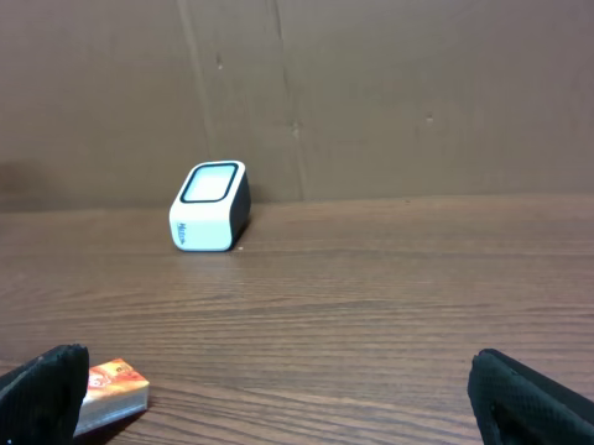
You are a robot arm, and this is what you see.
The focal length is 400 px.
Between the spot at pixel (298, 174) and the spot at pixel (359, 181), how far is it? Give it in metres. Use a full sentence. The spot at pixel (298, 174) lies at a distance from the spot at pixel (359, 181) of about 0.095 m.
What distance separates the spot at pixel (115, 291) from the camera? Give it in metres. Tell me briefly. The spot at pixel (115, 291) sits 0.481 m from the camera.
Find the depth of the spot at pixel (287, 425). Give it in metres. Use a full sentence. Along the camera's viewing axis, the spot at pixel (287, 425) is 0.289 m out.
